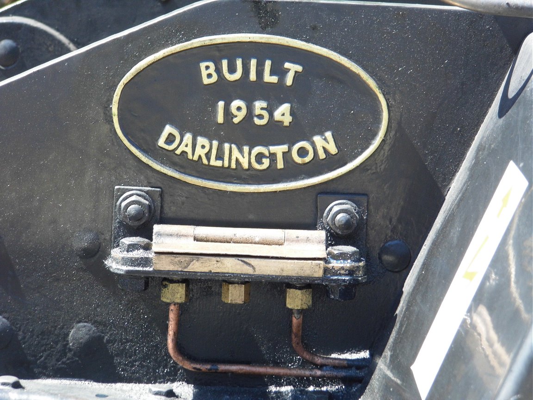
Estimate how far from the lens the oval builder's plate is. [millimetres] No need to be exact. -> 736
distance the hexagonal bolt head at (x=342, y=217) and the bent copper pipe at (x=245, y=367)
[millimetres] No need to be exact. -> 160
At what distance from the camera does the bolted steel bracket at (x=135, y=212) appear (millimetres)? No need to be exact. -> 740
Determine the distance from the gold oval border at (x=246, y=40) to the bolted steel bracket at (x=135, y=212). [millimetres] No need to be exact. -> 173
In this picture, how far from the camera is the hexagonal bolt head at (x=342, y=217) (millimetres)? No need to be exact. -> 736
